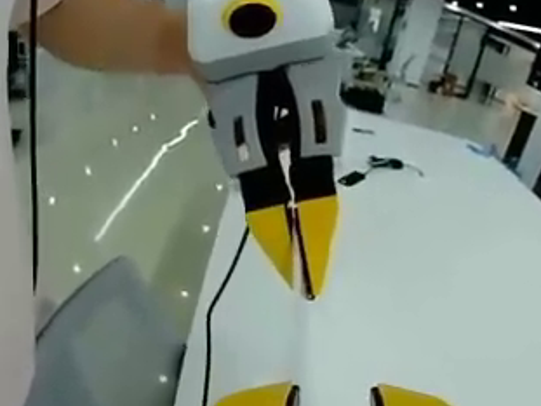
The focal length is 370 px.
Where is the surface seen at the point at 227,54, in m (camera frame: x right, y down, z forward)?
(-0.024, -0.074, 0.175)

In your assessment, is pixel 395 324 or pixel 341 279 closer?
pixel 395 324

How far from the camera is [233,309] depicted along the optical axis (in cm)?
55.8

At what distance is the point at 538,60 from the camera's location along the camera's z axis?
275.6cm

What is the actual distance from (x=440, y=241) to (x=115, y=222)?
2.093 meters

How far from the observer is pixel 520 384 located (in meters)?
0.455

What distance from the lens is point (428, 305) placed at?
61.6 centimetres

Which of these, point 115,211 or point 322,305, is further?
point 115,211

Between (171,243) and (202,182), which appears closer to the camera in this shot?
(171,243)

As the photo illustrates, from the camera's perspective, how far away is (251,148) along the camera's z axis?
0.696 ft

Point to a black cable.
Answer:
[373, 162]

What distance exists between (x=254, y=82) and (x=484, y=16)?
22.532 feet

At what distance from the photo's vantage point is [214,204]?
2.716 m

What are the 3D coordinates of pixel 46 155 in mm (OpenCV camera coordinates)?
(-2043, -421, 2854)

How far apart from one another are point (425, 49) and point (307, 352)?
6503mm

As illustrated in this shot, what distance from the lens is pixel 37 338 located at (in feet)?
0.950

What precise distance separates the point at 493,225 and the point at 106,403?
1040 mm

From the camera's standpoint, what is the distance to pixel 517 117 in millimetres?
3158
